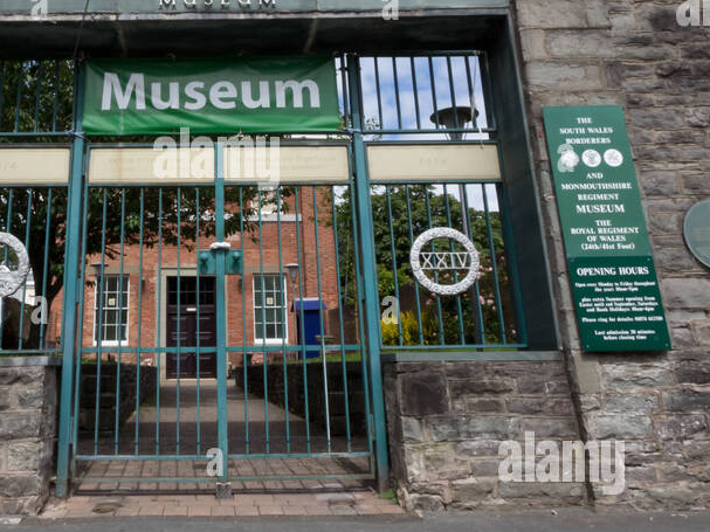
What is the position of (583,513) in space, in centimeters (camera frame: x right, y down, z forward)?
(165, 186, 569)

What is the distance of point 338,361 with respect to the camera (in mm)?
8162

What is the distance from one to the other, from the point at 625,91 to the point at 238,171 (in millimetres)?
3644

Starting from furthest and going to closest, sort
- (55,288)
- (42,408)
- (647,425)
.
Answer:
(55,288)
(647,425)
(42,408)

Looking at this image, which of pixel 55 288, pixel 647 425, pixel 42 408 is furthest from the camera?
pixel 55 288

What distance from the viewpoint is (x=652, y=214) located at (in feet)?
21.2

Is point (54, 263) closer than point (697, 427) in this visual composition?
No

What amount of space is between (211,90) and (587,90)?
352 cm

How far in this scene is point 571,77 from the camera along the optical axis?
21.4 feet

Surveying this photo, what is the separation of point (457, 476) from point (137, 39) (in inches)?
192

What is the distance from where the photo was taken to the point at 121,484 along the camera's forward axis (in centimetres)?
580

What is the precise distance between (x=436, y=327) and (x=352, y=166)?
5.86ft

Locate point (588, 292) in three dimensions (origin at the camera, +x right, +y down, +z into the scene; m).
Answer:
(1.87, 0.20, 6.11)

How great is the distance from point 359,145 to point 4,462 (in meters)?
4.24

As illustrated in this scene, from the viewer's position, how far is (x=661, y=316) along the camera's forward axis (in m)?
6.22

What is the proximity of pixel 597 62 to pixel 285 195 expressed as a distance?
10.6ft

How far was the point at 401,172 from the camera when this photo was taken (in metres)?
6.61

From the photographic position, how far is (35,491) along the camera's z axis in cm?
493

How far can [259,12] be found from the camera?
20.3 feet

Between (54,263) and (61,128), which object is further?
(54,263)

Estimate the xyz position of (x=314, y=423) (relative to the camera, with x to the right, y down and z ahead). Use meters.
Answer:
(-0.61, 2.05, 8.97)

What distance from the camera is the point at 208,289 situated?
9264 millimetres

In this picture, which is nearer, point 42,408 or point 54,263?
point 42,408
